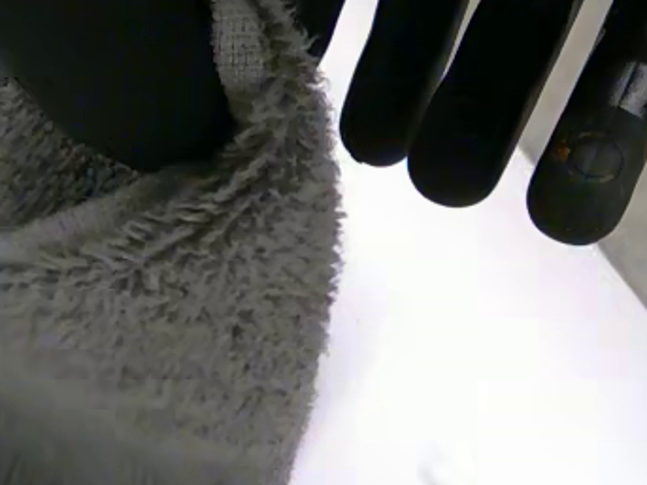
When you look at this photo, can you tell me which of the two, point (391, 216) or point (642, 236), is positioned farther away from the camera that took it?
=> Point (642, 236)
Need depth of point (613, 259) from the camera. Round it. Write numbers in words.
=> Twenty-seven inches
how far past point (398, 301) is point (580, 23), depth-wise
Round it. Write numbers in words.
=> Eight inches
What is the Euclidean distance between point (331, 382) and point (580, 23)? Round it. Write numbers in words.
=> Seventeen inches
dist point (391, 216) to point (321, 404)? Round it. Write numbers in words.
=> Six inches
